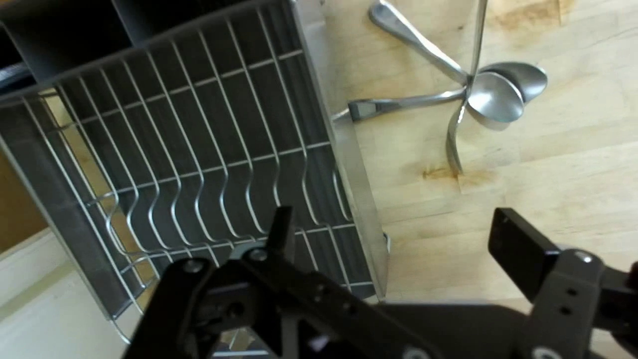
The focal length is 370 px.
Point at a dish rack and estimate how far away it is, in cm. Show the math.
Position in the image: (176, 131)
Edges: (16, 168), (353, 132)
Apparent span = √((353 − 16)² + (168 − 132)²) = 339 px
Actual span ≈ 32.8 cm
Depth = focal length × actual span ÷ apparent span = 370 × 32.8 ÷ 339 = 35.8 cm
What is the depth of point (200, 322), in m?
0.092
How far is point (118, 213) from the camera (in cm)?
43.6
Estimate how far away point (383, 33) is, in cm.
34.4
